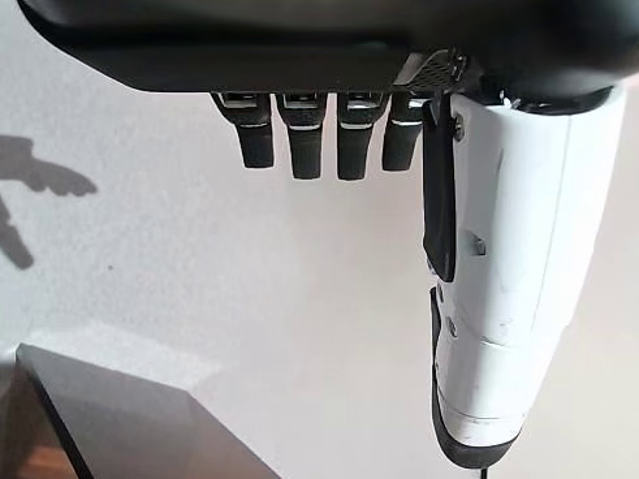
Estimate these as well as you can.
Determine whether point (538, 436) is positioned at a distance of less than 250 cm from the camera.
yes
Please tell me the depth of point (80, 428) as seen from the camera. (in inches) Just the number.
14.6
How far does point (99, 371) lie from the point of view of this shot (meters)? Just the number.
0.564
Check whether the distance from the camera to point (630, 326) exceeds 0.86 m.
yes
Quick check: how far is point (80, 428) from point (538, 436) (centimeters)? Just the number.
153.8
